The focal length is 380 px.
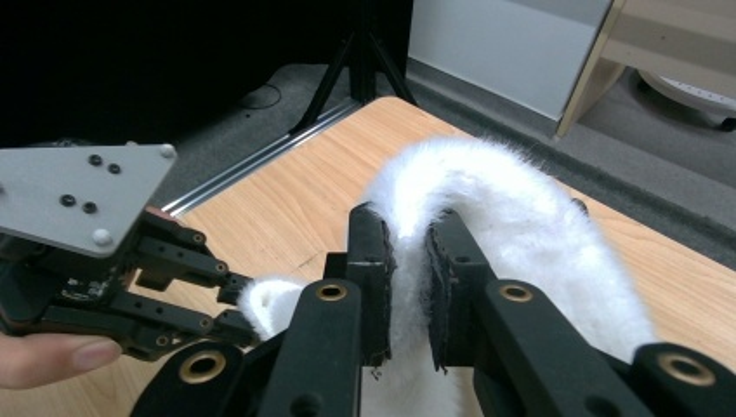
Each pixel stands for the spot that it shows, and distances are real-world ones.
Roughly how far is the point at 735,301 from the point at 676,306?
2.16 inches

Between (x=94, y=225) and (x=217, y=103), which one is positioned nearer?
(x=94, y=225)

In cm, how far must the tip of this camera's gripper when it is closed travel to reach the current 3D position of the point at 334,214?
31.1

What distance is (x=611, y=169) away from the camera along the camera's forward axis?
4.280 feet

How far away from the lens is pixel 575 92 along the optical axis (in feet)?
4.234

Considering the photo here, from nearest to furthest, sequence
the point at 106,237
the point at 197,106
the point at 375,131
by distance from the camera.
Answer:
1. the point at 106,237
2. the point at 375,131
3. the point at 197,106

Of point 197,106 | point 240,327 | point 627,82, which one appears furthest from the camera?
point 627,82

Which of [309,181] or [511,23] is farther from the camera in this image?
[511,23]

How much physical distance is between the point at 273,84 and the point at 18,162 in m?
1.709

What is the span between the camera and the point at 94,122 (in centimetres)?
113.7

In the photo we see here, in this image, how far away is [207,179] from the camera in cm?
132.9

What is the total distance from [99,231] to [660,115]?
6.223 feet

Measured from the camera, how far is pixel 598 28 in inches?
44.48

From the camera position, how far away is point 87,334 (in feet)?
0.550

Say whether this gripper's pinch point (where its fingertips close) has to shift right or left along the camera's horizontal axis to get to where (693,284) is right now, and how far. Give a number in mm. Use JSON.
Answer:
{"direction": "right", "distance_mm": 300}

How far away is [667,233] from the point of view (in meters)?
1.138

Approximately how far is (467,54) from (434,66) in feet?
0.573

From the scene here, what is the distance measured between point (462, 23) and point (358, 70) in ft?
1.401

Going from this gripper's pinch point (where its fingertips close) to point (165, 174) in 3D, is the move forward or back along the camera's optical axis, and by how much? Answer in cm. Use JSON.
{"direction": "forward", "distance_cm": 5.2}

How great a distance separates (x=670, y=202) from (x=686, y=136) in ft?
1.292

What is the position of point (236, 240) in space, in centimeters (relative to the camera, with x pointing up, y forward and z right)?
(-3.5, 40.1, -13.9)

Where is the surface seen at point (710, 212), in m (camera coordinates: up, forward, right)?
(-0.015, 1.168, 1.071)

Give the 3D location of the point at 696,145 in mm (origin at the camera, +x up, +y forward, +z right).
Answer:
(231, 1376, 1211)

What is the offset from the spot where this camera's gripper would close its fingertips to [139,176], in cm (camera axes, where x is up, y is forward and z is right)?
(2.0, 4.5, -10.4)

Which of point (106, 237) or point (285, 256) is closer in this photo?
point (106, 237)

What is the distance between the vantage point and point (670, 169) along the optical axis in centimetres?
129.6

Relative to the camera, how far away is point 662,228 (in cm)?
115.2
